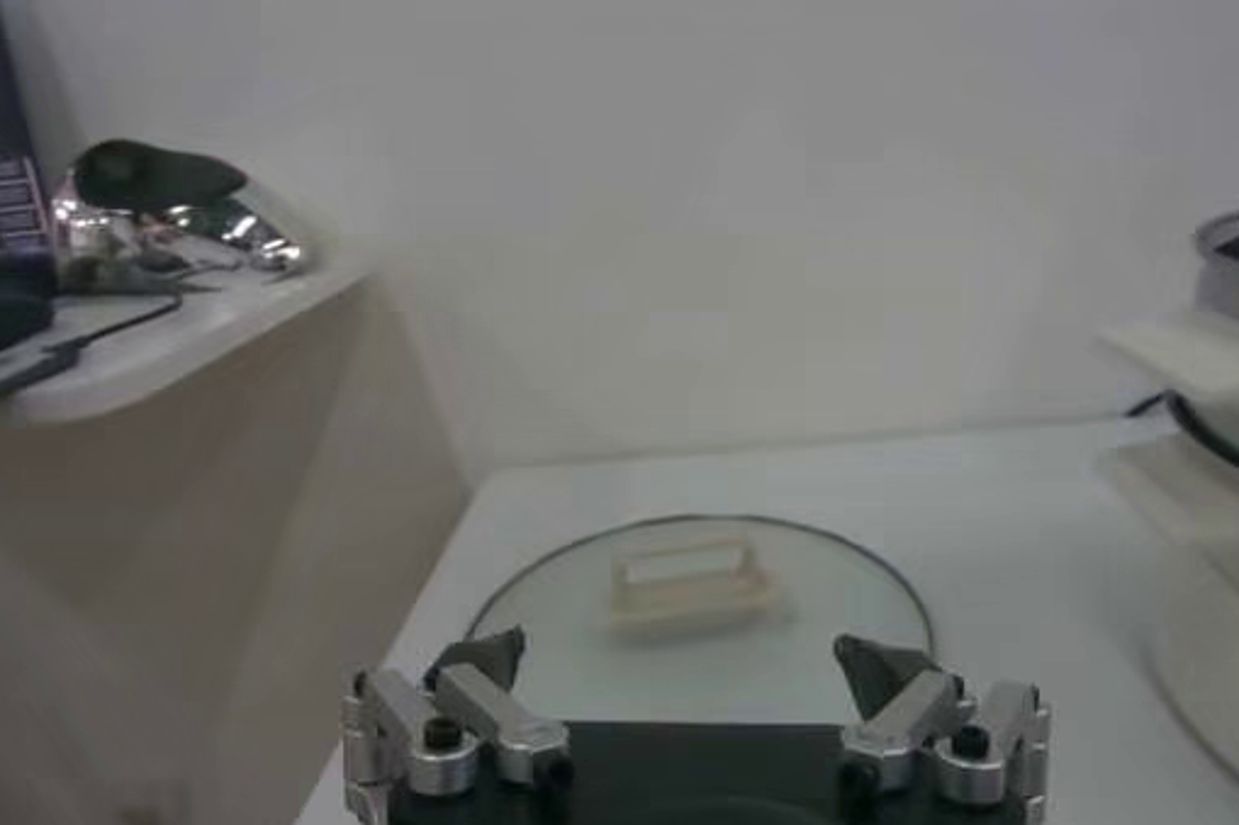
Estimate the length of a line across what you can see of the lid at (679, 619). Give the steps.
True size ≈ 28.2 cm
Edge pixels: (478, 619), (928, 619)
Size in pixels = 928 - 478 = 450 px
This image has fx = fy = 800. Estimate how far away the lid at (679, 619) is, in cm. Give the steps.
Depth = focal length · true size / size in pixels = 800 · 28.2 / 450 = 50.1 cm
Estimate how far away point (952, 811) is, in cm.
14.2
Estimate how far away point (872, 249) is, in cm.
65.7
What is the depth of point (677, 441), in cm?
73.1
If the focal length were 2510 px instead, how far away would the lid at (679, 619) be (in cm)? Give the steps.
Depth = focal length · true size / size in pixels = 2510 · 28.2 / 450 = 157.3 cm
